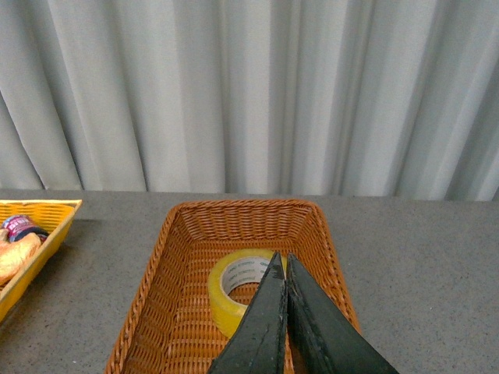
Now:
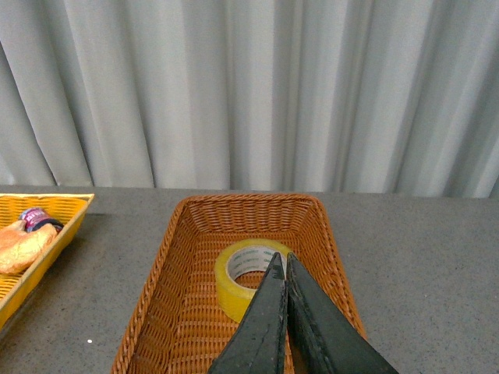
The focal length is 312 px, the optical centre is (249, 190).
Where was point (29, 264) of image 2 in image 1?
[10, 277]
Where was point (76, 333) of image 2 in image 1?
[60, 353]
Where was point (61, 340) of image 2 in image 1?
[43, 361]
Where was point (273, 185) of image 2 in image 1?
[270, 188]
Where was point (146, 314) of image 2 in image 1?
[134, 334]
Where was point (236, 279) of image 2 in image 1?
[231, 292]
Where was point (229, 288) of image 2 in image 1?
[223, 305]
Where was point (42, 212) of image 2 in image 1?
[26, 220]
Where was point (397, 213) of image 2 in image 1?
[398, 218]
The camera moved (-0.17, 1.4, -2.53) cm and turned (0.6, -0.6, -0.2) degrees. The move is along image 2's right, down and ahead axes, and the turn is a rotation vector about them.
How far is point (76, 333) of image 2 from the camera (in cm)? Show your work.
Same point in image 1: (60, 353)
Lens distortion: small
Without the rotation = (60, 353) rotated by (-0.6, 0.6, 0.2) degrees = (63, 355)
Shift in y = 355 - 333 = 22 px
Pixels from centre = 355 - 190 = 165 px
Depth = (focal length × move down - pixels from centre × move ahead) / shift = (312 × 1.4 - 165 × (-2.53)) / 22 = (436.8 - (-417.45)) / 22 = 854.25 / 22 = 38.8 cm
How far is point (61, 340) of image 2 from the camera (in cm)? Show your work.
Same point in image 1: (43, 361)
Lens distortion: small
Without the rotation = (43, 361) rotated by (-0.6, 0.6, 0.2) degrees = (46, 363)
Shift in y = 363 - 340 = 23 px
Pixels from centre = 363 - 190 = 173 px
Depth = (focal length × move down - pixels from centre × move ahead) / shift = (312 × 1.4 - 173 × (-2.53)) / 23 = (436.8 - (-437.69)) / 23 = 874.49 / 23 = 38.0 cm
